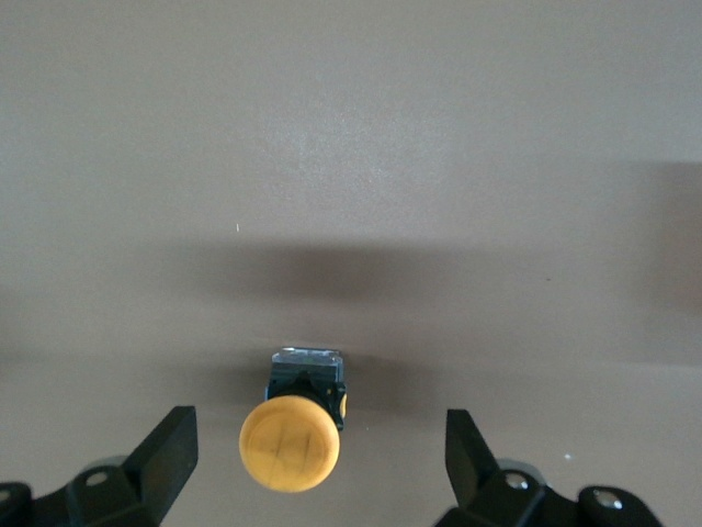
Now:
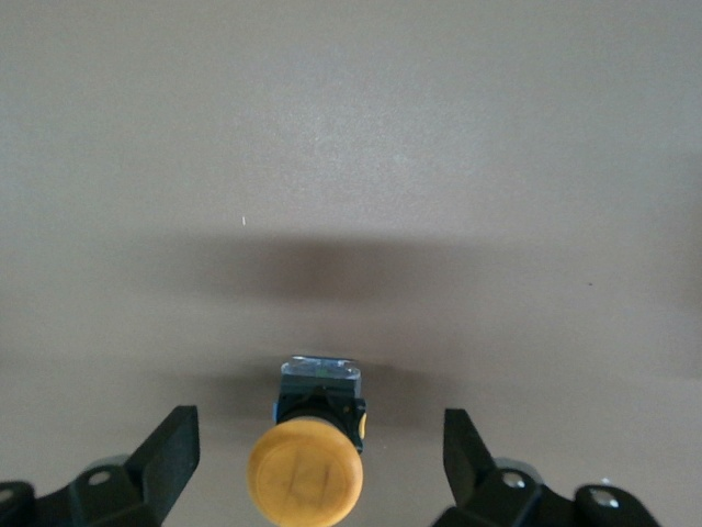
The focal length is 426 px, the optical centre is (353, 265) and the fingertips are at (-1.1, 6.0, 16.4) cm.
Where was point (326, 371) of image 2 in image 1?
[312, 360]
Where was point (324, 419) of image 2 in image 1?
[306, 397]
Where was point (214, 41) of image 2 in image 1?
[208, 69]
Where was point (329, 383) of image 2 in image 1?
[313, 369]
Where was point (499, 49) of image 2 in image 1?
[461, 72]
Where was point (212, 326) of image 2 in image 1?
[210, 322]
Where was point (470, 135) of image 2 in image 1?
[436, 148]
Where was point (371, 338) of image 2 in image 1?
[354, 331]
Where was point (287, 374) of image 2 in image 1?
[277, 363]
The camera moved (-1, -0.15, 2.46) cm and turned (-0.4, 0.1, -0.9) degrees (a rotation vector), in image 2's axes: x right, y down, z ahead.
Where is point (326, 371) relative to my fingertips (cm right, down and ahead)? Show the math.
In image 1: (312, 360)
Lens distortion: small
Corrected for the turn = (312, 360) rotated by (0.4, -0.1, 0.9) degrees = (310, 356)
Shift in x = 310 − 326 = -16 px
Pixels from centre = 310 − 353 = -43 px
Depth = (focal length × move right − pixels from centre × move ahead) / shift = (426 × (-1) − (-43) × 2.46) / (-16) = (-426 − (-105.78)) / (-16) = -320.22 / (-16) = 20.0 cm
Right of the camera = (x − centre x) × depth / focal length = (326 − 353) × 20.0 / 426 = -1.3 cm
Down from the camera = (y − centre y) × depth / focal length = (371 − 265) × 20.0 / 426 = 5.0 cm
Offset = (right, down, depth) − fingertips = (-1.3, 5.0, 20.0) − (-1.1, 6.0, 16.4) = (-0.2, -1.0, 3.6) cm
Would closing now pinch that exact spot? no
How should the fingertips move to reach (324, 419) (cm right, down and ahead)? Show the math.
In image 1: (306, 397)
Lens distortion: small
Corrected for the turn = (306, 397) rotated by (0.4, -0.1, 0.9) degrees = (303, 393)
Shift in y = 393 − 419 = -26 px
Pixels from centre = 393 − 265 = 128 px
Depth = (focal length × move down − pixels from centre × move ahead) / shift = (426 × (-0.15) − 128 × 2.46) / (-26) = (-63.9 − 314.88) / (-26) = -378.78 / (-26) = 14.6 cm
Right of the camera = (x − centre x) × depth / focal length = (324 − 353) × 14.6 / 426 = -1.0 cm
Down from the camera = (y − centre y) × depth / focal length = (419 − 265) × 14.6 / 426 = 5.3 cm
Offset = (right, down, depth) − fingertips = (-1.0, 5.3, 14.6) − (-1.1, 6.0, 16.4) = (0.1, -0.7, -1.8) cm
Would closing now pinch that exact spot? yes
